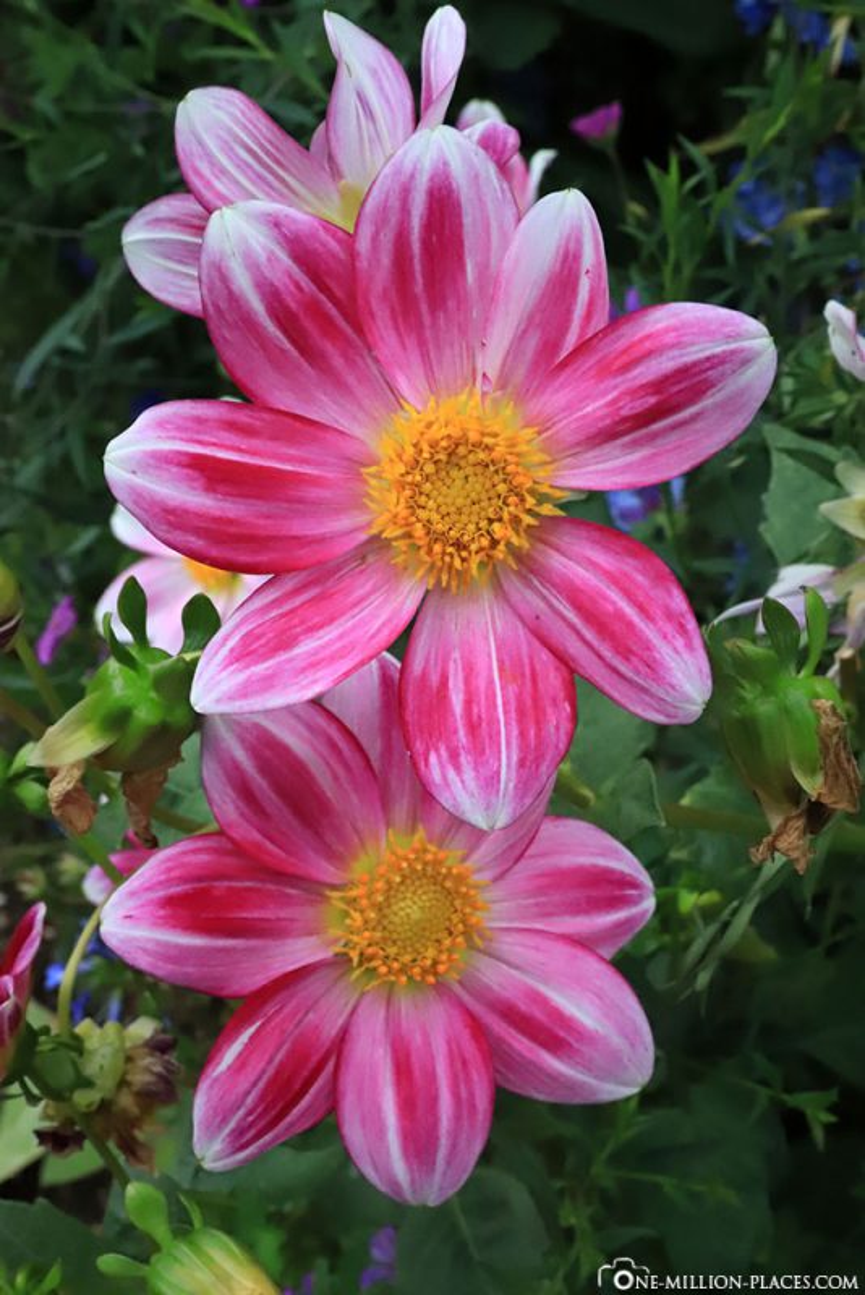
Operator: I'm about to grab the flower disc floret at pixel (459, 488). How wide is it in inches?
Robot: 1.0 inches
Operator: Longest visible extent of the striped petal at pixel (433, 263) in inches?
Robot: 1.4 inches
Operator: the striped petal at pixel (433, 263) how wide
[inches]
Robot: 0.7 inches
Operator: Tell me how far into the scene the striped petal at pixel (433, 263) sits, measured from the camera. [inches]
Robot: 10.7 inches
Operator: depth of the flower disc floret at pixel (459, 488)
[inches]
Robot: 11.2 inches
